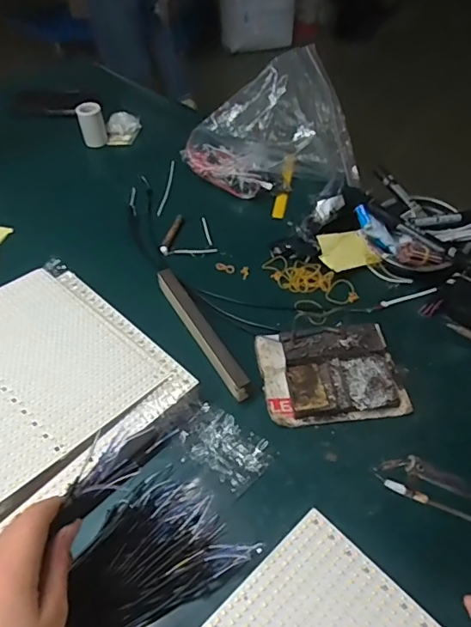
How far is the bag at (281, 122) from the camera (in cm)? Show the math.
Opposite edges: (181, 151), (353, 151)
Real span ≈ 26.6 cm
Span in the image = 353 - 181 = 172 px
Focal length ≈ 490 px
Depth = focal length × real span / span in the image = 490 × 26.6 / 172 = 75.8 cm
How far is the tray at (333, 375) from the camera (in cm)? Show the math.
Opposite edges: (263, 387), (398, 372)
Real span ≈ 14.8 cm
Span in the image = √((398 - 263)² + (387 - 372)²) = 136 px
Depth = focal length × real span / span in the image = 490 × 14.8 / 136 = 53.3 cm
